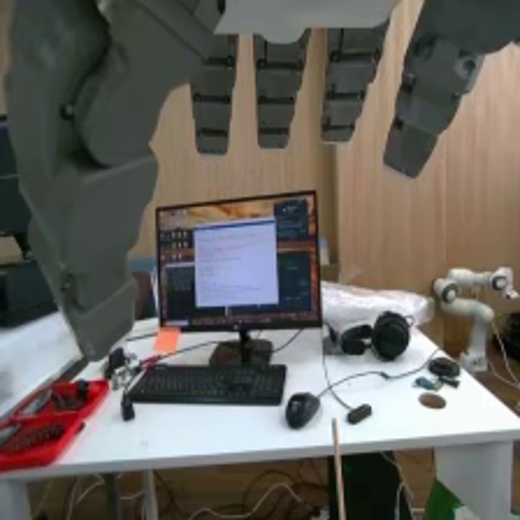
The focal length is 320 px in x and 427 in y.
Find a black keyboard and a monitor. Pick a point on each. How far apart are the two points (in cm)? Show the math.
Black keyboard: at (161, 384), depth: about 90.8 cm
Monitor: at (242, 265), depth: about 101.2 cm
Offset in the image plane: about 34.0 cm
Depth offset = 101.2 - 90.8 = 10.4 cm
Straight-line distance = sqrt(offset in the image plane^2 + depth offset^2) = sqrt(34.0^2 + 10.4^2) = 35.6 cm
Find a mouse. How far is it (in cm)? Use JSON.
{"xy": [300, 409], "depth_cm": 72.0}
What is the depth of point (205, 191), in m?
2.625
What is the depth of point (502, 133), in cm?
236.3
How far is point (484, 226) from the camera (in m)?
2.429
